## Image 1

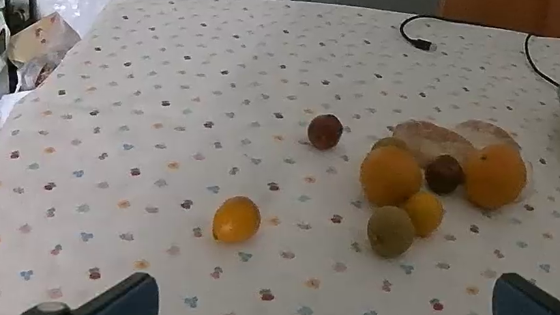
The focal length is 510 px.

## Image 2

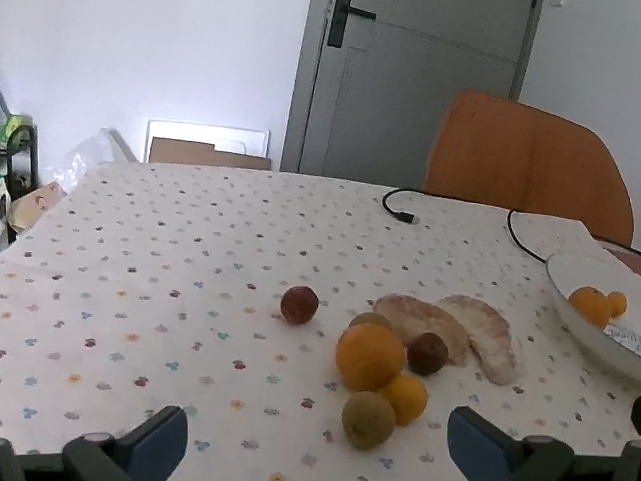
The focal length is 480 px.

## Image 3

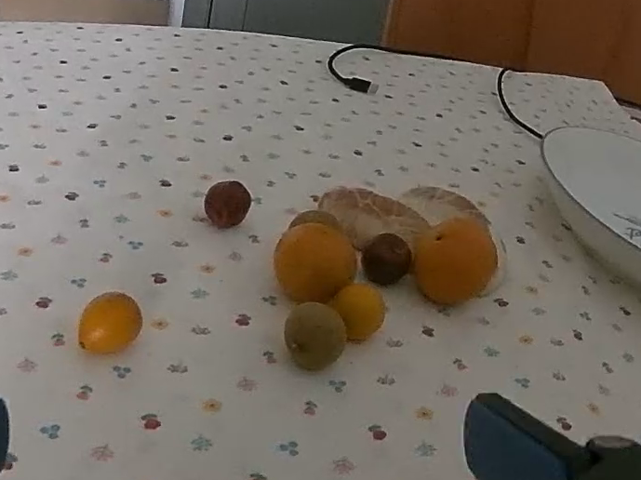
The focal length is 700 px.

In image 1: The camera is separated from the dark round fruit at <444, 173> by 326 millimetres.
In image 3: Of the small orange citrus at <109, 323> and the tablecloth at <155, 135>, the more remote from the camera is the tablecloth.
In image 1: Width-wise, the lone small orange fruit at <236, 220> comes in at 26 millimetres.
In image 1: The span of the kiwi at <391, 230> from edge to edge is 26 millimetres.
